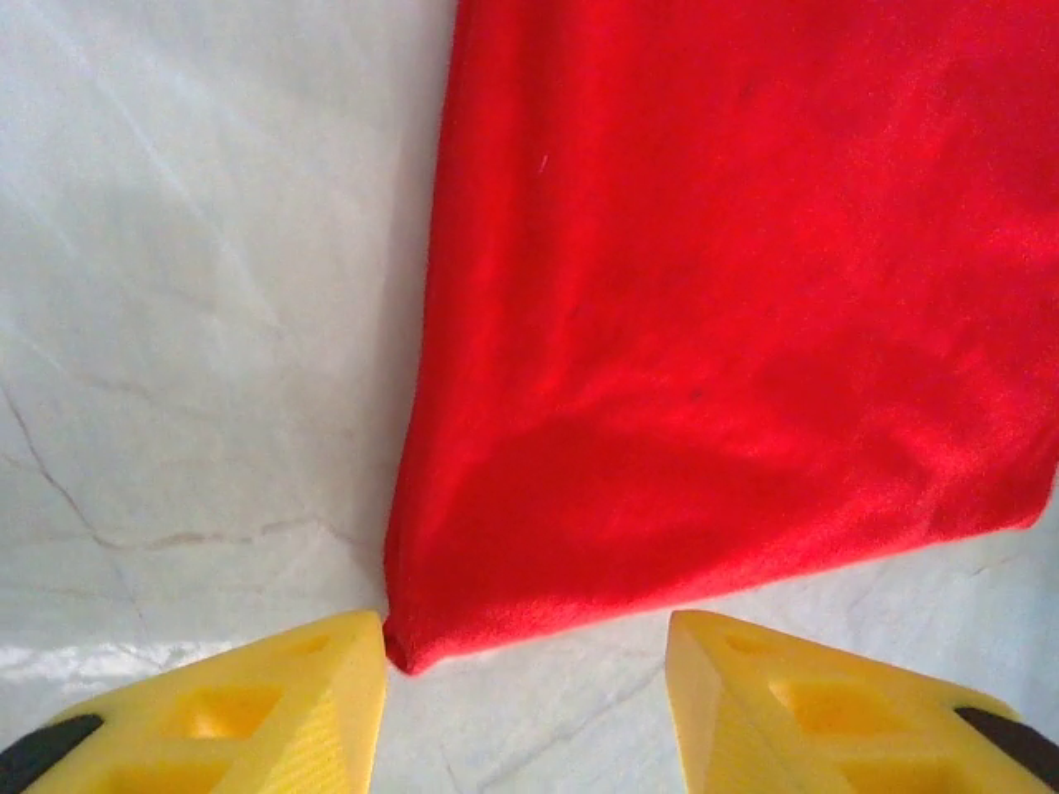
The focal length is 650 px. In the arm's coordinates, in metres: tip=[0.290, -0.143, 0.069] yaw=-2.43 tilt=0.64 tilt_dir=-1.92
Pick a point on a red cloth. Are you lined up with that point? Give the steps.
Red cloth: pixel (740, 346)
Going straight down, the gripper lands at: (401, 545)
Offset right in the image ≈ 0.094 m
Offset up in the image ≈ 0.036 m
Image right, in the arm's axes = (cos(yaw), sin(yaw)) = (cos(-2.43), sin(-2.43)) = (-0.757, -0.653)
Image up, in the arm's axes = (-sin(yaw), cos(yaw)) = (0.653, -0.757)
Move = offset right · image right + offset up · image up = 0.094 · (-0.757, -0.653) + 0.036 · (0.653, -0.757) = (-0.048, -0.089) m
Goal = tip + move = (0.290, -0.143) + (-0.048, -0.089) = (0.242, -0.232) m
Length of the move = √((-0.048)² + (-0.089)²) = 0.101 m
Lined up (within 0.02 m)? 0.101 ≥ 0.02, so no
